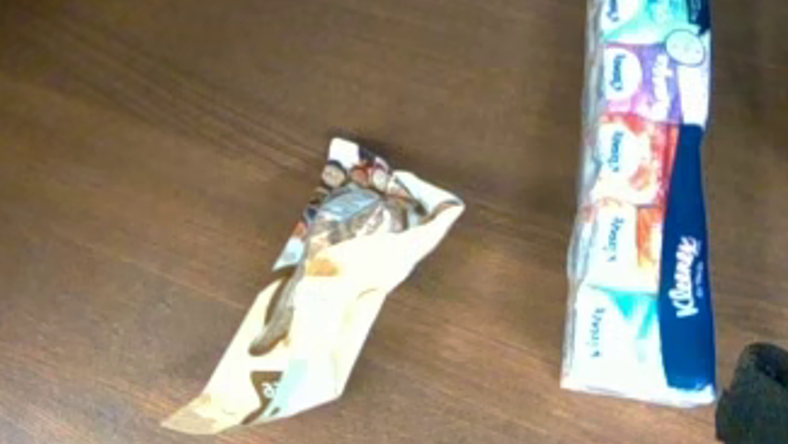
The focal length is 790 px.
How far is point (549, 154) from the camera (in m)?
0.544
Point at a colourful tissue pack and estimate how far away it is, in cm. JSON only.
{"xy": [643, 314], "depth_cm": 43.1}
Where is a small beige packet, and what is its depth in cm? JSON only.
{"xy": [379, 217], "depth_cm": 48.0}
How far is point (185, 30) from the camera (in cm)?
63.4
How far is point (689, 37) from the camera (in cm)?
49.8
